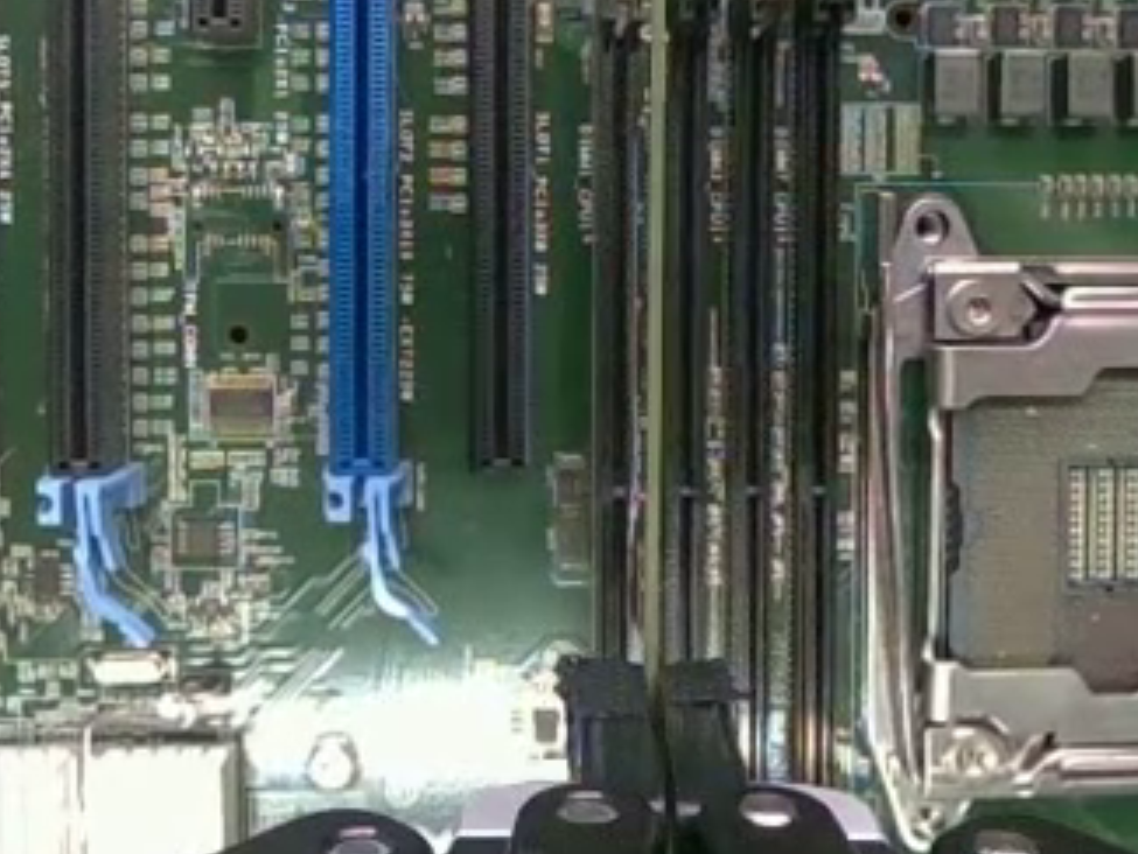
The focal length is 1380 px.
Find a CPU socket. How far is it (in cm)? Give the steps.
Position in the image: (1104, 467)
Edge pixels: (1117, 262), (1122, 790)
Apparent size = √((1122 − 1117)² + (790 − 262)²) = 528 px
Real size ≈ 8.3 cm
Distance from the camera = focal length × real size ÷ apparent size = 1380 × 8.3 ÷ 528 = 21.7 cm
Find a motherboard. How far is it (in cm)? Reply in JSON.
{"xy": [390, 169], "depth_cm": 20.9}
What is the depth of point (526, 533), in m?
0.213
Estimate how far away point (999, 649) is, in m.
0.214
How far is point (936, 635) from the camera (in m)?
0.213
